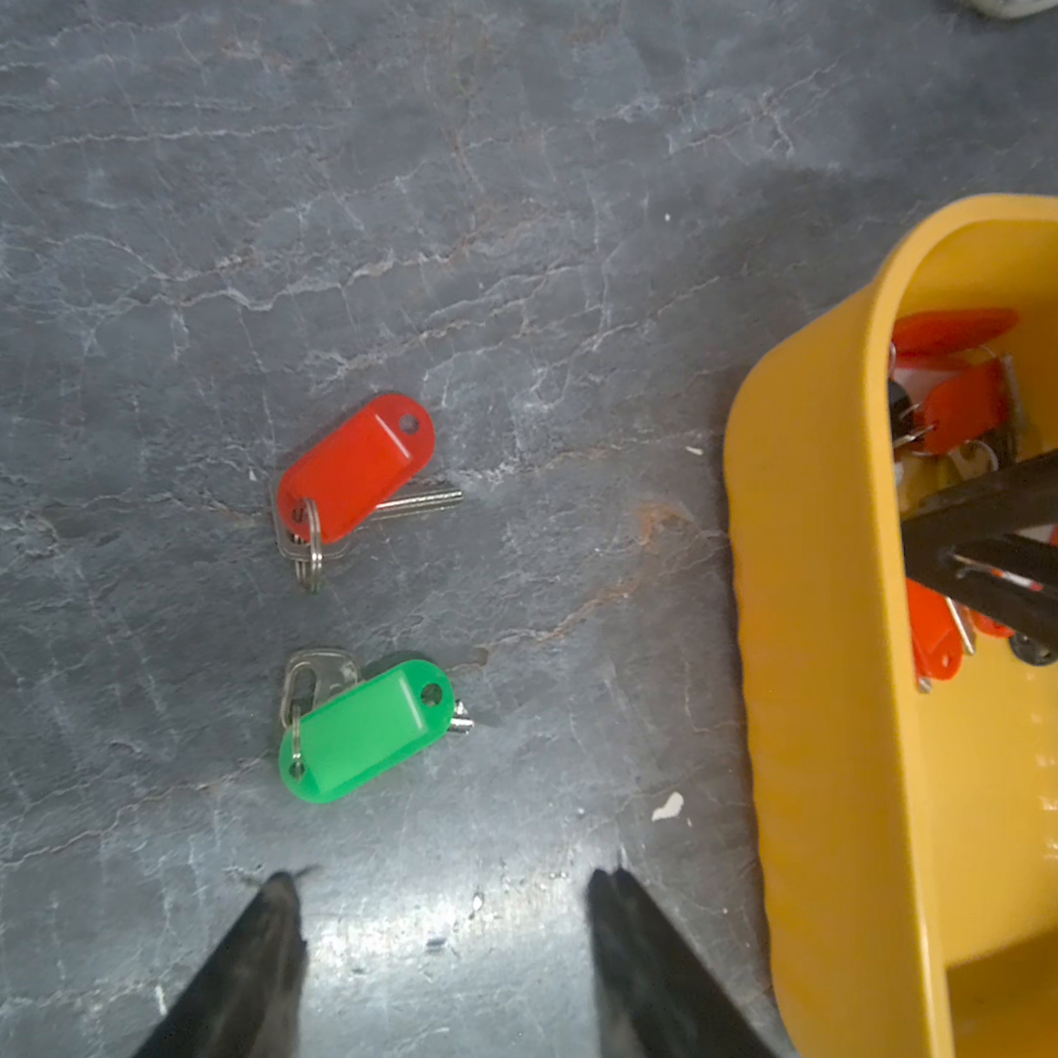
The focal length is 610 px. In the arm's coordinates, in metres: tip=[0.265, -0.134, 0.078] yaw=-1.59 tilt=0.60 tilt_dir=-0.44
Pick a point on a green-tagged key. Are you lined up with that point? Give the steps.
Green-tagged key: pixel (366, 727)
Where the gripper would land if lowered straight down: (376, 775)
Offset right in the picture ≈ -0.003 m
Offset up in the picture ≈ 0.011 m
Picture right, in the arm's axes = (cos(yaw), sin(yaw)) = (cos(-1.59), sin(-1.59)) = (-0.019, -1.000)
Picture up, in the arm's axes = (-sin(yaw), cos(yaw)) = (1.000, -0.019)
Move = offset right × picture right + offset up × picture up = -0.003 × (-0.019, -1.000) + 0.011 × (1.000, -0.019) = (0.011, 0.003) m
Goal = tip + move = (0.265, -0.134) + (0.011, 0.003) = (0.276, -0.131) m
Distance to move = √(0.011² + 0.003²) = 0.011 m
Lined up (within 0.02 m)? 0.011 < 0.02, so yes
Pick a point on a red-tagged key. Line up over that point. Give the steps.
Red-tagged key: pixel (359, 467)
Where the gripper would land if lowered straight down: (376, 775)
Offset right in the picture ≈ -0.005 m
Offset up in the picture ≈ 0.077 m
Picture right, in the arm's axes = (cos(yaw), sin(yaw)) = (cos(-1.59), sin(-1.59)) = (-0.019, -1.000)
Picture up, in the arm's axes = (-sin(yaw), cos(yaw)) = (1.000, -0.019)
Move = offset right × picture right + offset up × picture up = -0.005 × (-0.019, -1.000) + 0.077 × (1.000, -0.019) = (0.077, 0.004) m
Goal = tip + move = (0.265, -0.134) + (0.077, 0.004) = (0.342, -0.130) m
Distance to move = √(0.077² + 0.004²) = 0.077 m
Already lined up (within 0.02 m)? 0.077 ≥ 0.02, so no
